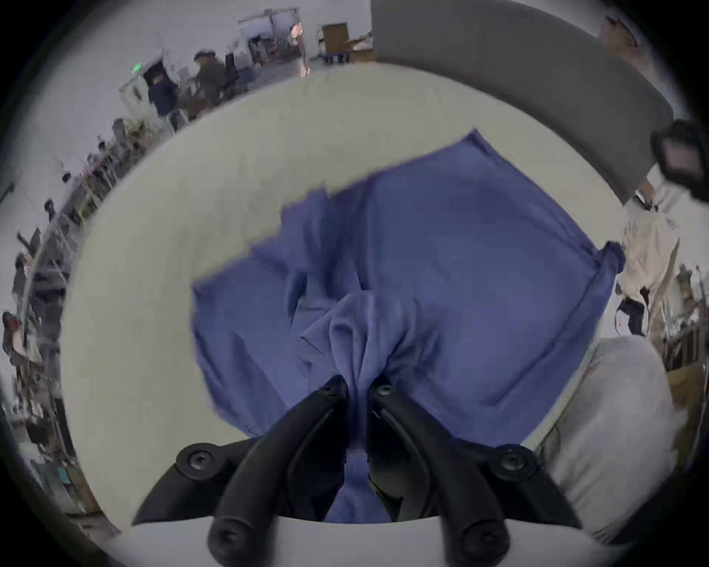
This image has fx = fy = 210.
> Find the depth of the surface at <223, 202>.
About 29.0 centimetres.
> is the camera less than 40 centimetres away from the surface at <253, 215>
Answer yes or no.
Yes.
> Check if the surface at <475, 154> is closer to camera than the surface at <304, 107>. Answer yes or no.
Yes.
> From this vantage point, how far off is the surface at <244, 180>?
About 30.9 centimetres.
> how far is it the surface at <475, 154> to the surface at <304, 107>
About 47.1 centimetres.
> What distance is the surface at <294, 151> from the camera at?
About 33.1 centimetres.
> At what distance from the camera does the surface at <380, 117> appear?
About 37.2 centimetres.
